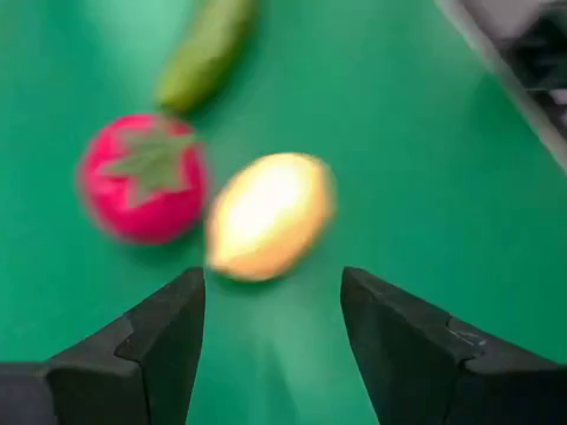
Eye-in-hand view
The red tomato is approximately 65 mm in width.
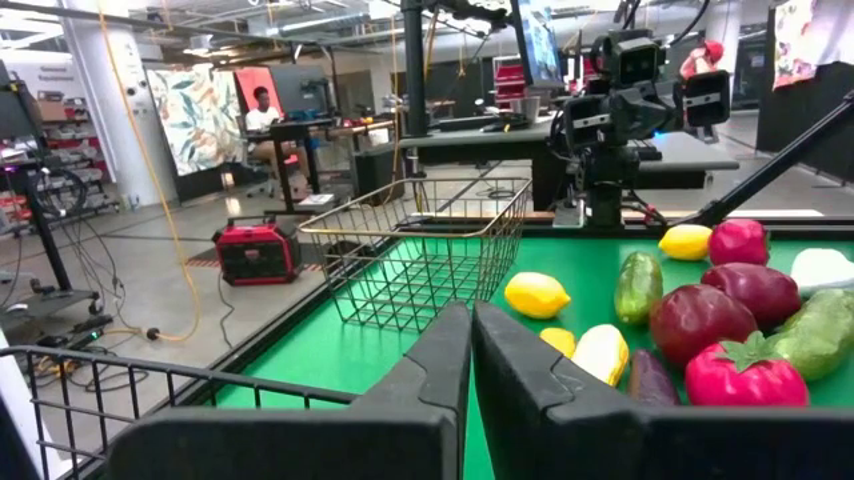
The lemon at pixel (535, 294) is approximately 61 mm in width.
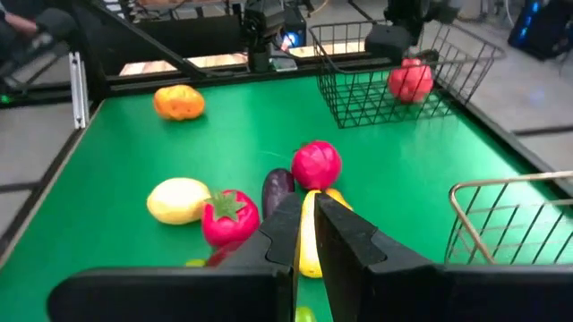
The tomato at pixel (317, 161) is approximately 66 mm in width.
